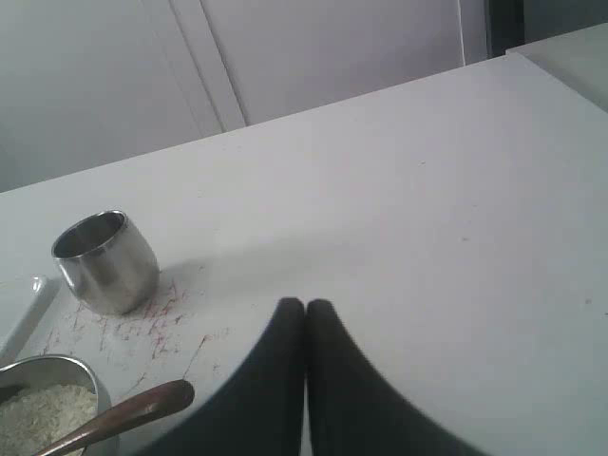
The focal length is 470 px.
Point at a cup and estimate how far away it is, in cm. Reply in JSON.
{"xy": [105, 261], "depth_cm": 39.5}
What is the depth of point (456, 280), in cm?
37.0
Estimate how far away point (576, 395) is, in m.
0.271
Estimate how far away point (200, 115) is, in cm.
113.2
